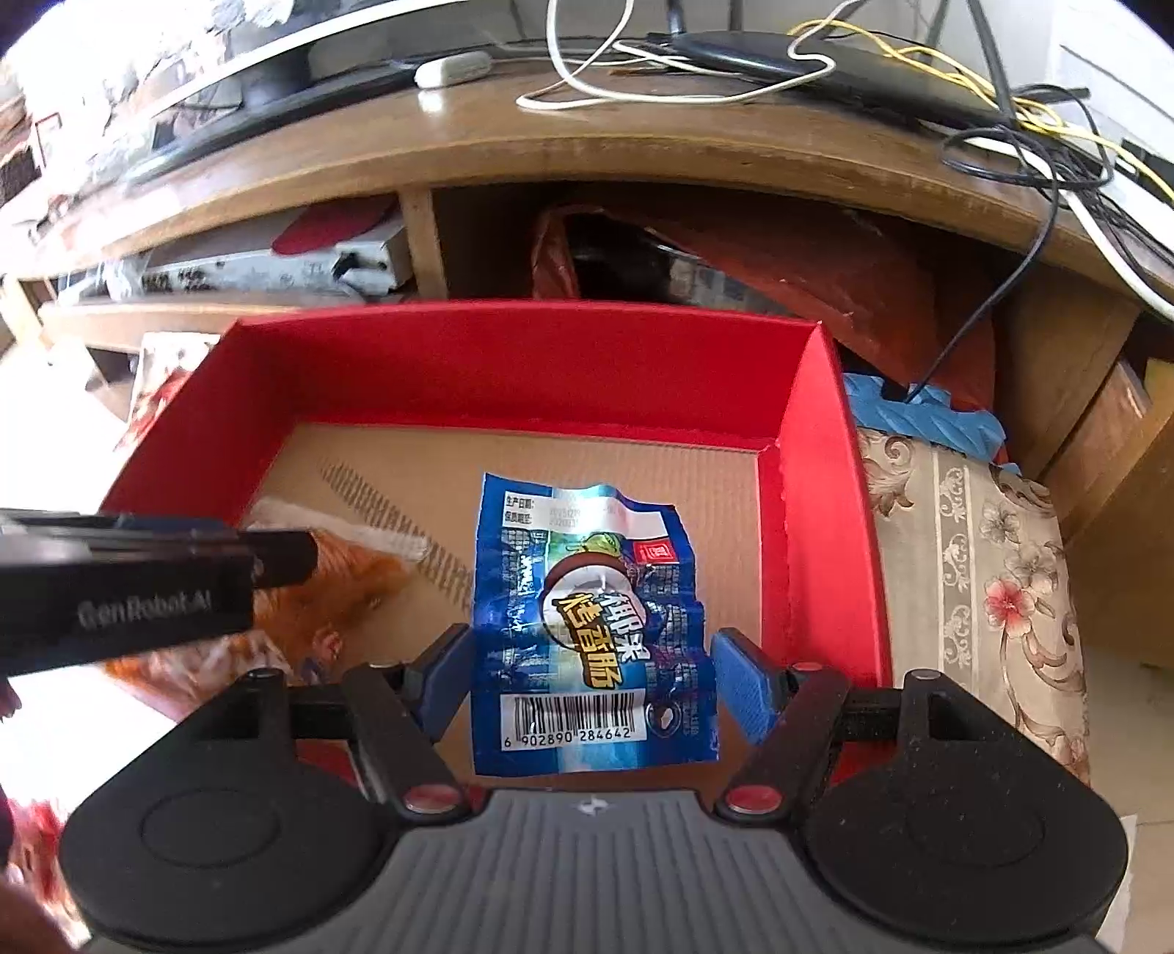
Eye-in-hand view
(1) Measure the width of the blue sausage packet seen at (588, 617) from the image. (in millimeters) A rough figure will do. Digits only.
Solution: 60
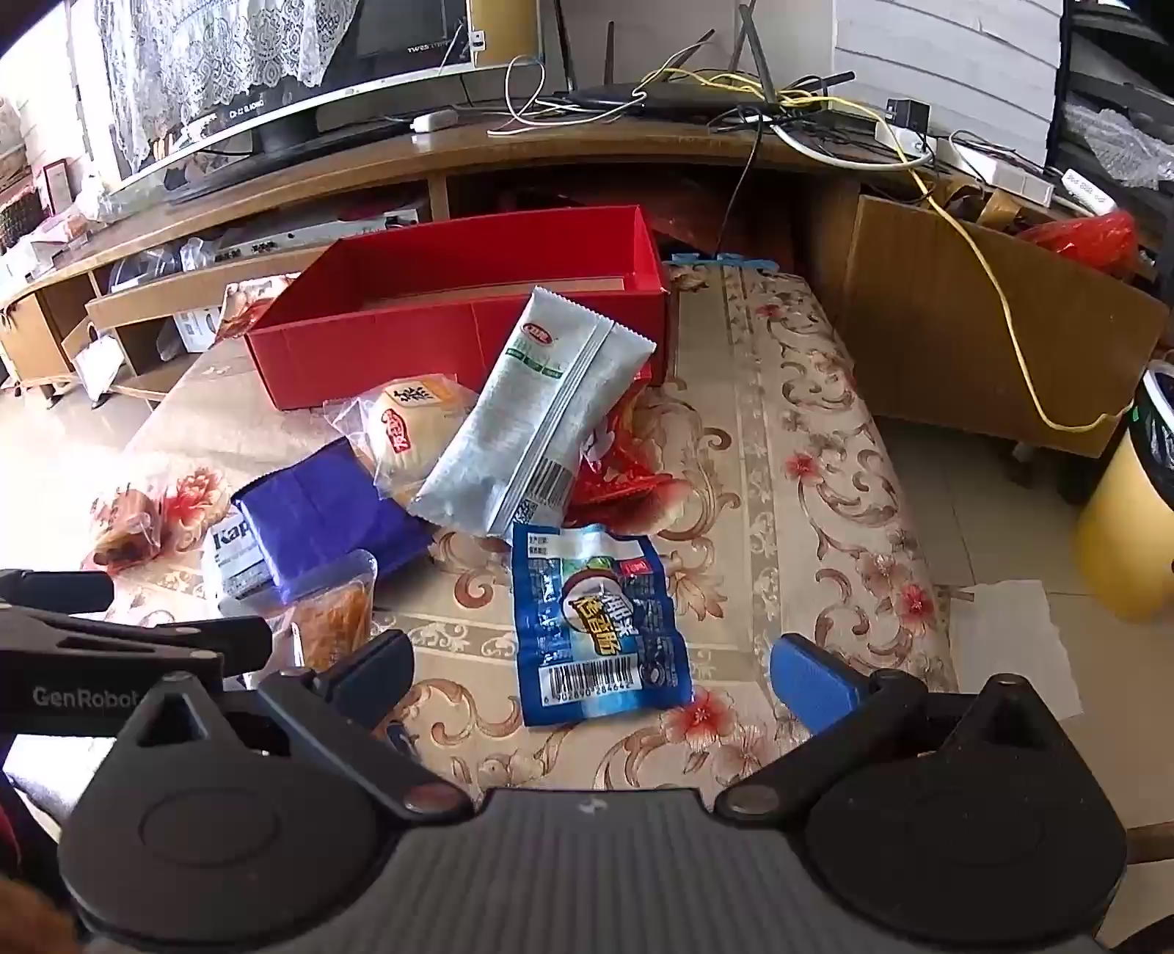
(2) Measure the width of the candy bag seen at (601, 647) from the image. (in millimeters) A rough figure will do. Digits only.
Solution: 67
